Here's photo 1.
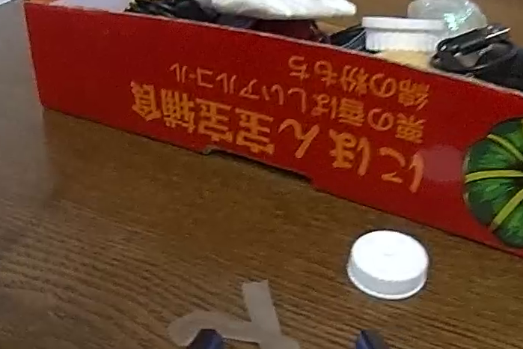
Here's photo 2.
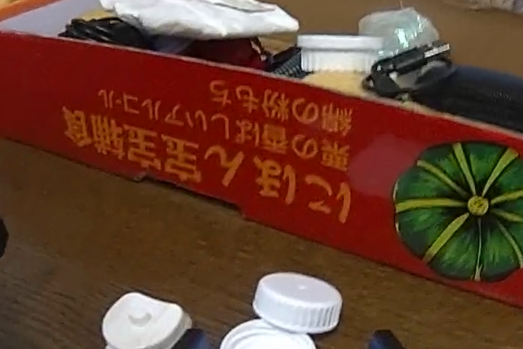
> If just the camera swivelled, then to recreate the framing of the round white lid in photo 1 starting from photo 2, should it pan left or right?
left
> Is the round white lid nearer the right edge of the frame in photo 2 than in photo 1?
no
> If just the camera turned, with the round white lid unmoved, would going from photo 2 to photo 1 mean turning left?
yes
